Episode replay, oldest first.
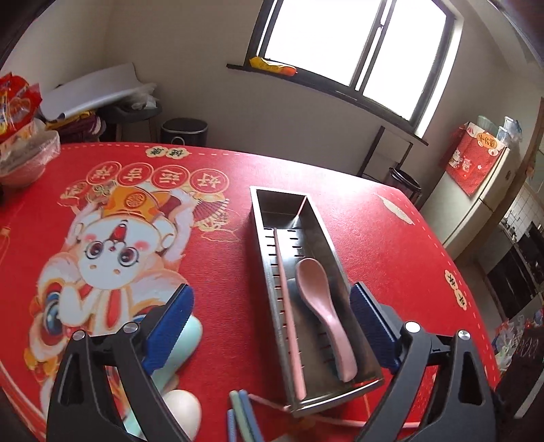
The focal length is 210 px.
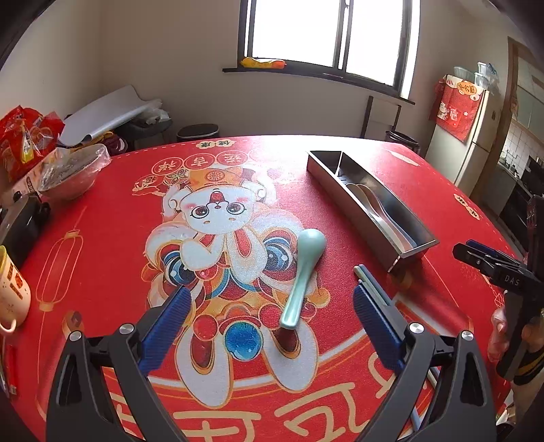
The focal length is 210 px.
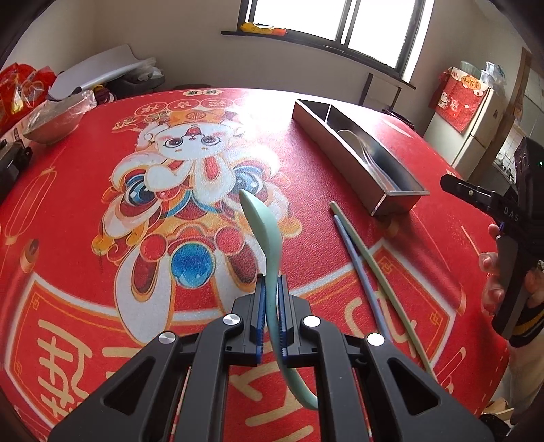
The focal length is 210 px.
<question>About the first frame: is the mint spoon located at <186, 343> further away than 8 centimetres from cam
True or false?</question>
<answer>True</answer>
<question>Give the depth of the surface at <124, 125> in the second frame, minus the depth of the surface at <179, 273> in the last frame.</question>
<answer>54.1 centimetres</answer>
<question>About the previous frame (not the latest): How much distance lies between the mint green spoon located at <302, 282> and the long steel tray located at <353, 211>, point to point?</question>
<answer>14.1 centimetres</answer>
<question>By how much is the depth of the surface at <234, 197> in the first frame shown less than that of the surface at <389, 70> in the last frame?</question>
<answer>80.9 centimetres</answer>
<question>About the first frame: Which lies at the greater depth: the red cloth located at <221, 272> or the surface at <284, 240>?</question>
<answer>The surface at <284, 240></answer>
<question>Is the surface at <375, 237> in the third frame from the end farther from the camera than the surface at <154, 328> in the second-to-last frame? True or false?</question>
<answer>True</answer>
